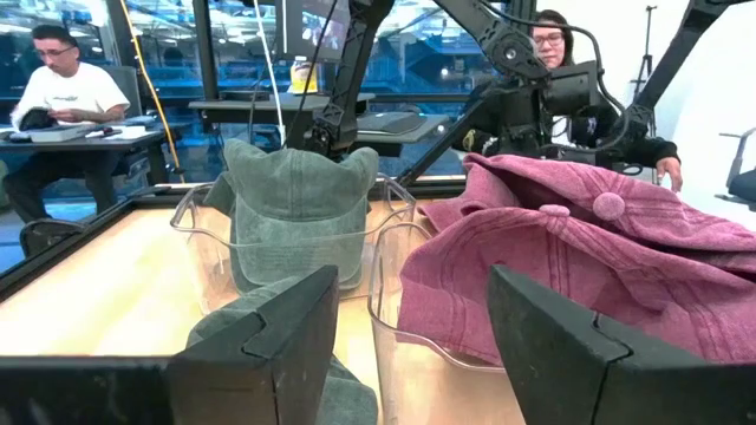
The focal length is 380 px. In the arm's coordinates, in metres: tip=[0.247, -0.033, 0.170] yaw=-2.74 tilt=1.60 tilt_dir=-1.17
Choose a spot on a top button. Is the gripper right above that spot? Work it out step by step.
Top button: at (608, 206)
Going straight down, the gripper lands: below the image
Error right in the image ≈ 0.131 m
Error up in the image ≈ 0.129 m
Image right, in the arm's axes = (cos(yaw), sin(yaw)) = (cos(-2.74), sin(-2.74)) = (-0.920, -0.391)
Image up, in the arm's axes = (-sin(yaw), cos(yaw)) = (0.391, -0.920)
Move = error right × image right + error up × image up = 0.131 × (-0.920, -0.391) + 0.129 × (0.391, -0.920) = (-0.070, -0.170) m
Goal = tip + move = (0.247, -0.033) + (-0.070, -0.170) = (0.177, -0.203) m
Length of the move = √((-0.070)² + (-0.170)²) = 0.184 m
Lined up (within 0.02 m)? 0.184 ≥ 0.02, so no
